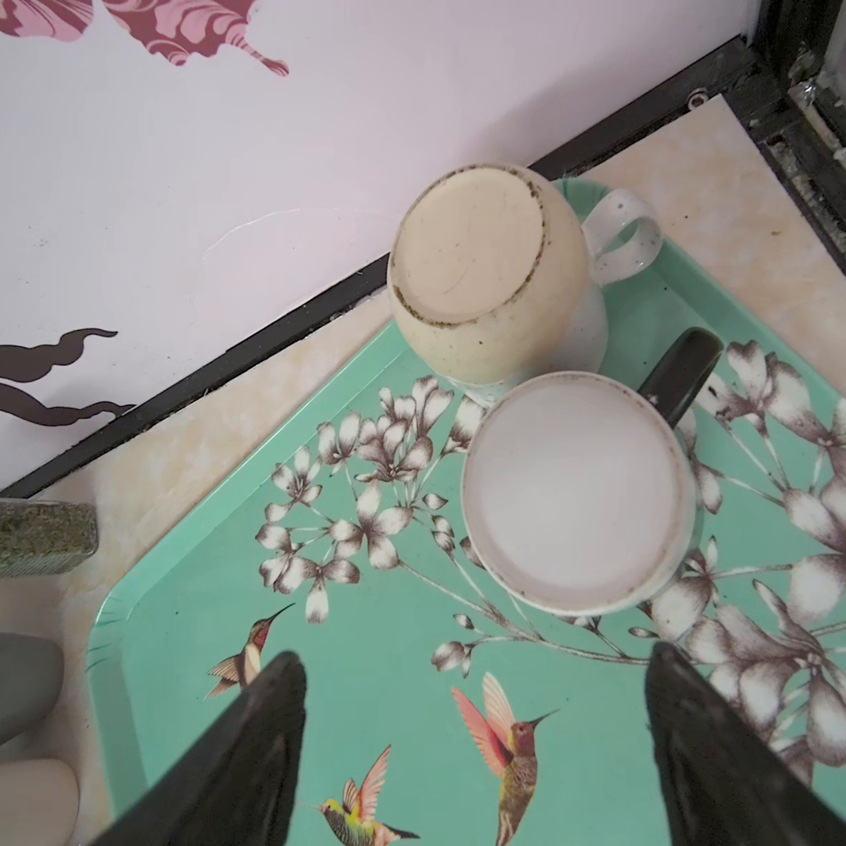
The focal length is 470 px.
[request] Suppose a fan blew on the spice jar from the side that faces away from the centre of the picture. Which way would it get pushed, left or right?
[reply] Right.
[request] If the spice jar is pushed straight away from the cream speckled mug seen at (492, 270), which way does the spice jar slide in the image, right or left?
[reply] Left.
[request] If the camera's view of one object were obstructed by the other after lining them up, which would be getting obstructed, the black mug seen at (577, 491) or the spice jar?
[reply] The spice jar.
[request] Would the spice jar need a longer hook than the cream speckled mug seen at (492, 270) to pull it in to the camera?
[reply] Yes.
